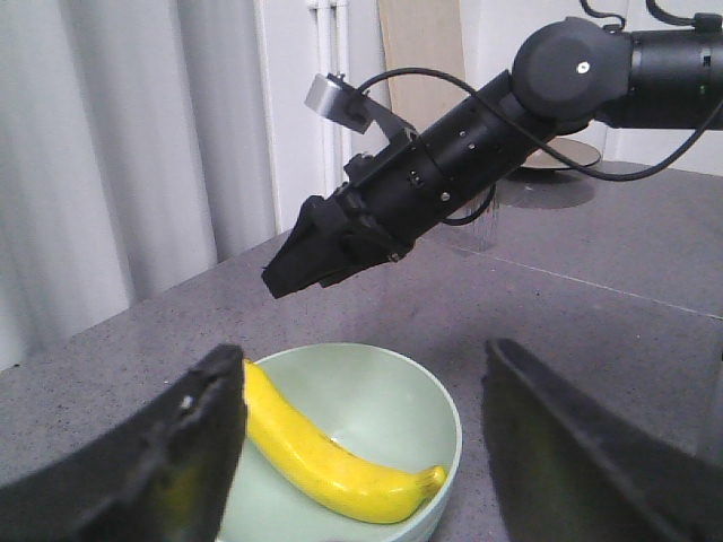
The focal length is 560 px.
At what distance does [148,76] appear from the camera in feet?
2.23

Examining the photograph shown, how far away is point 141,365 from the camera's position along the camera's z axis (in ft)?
1.97

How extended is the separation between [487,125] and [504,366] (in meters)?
0.25

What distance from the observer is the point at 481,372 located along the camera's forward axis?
0.59 meters

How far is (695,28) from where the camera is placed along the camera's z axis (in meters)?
0.31

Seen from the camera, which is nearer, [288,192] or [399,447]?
[399,447]

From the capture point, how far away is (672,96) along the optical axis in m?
0.30

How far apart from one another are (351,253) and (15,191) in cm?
43.2

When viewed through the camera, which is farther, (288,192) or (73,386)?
(288,192)

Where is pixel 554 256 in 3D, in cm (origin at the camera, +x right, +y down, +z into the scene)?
(28.1, 1.2, 81.9)

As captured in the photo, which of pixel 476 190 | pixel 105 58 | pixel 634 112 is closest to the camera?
pixel 634 112

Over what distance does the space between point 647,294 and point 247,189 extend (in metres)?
0.58

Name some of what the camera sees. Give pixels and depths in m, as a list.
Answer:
- banana [328, 457]: 0.406 m

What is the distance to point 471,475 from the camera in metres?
0.47

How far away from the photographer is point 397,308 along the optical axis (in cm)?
69.8

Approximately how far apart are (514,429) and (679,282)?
2.486ft

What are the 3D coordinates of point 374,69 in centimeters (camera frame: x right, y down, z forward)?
(2.1, -31.1, 97.0)

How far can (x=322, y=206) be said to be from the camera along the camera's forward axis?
358 mm
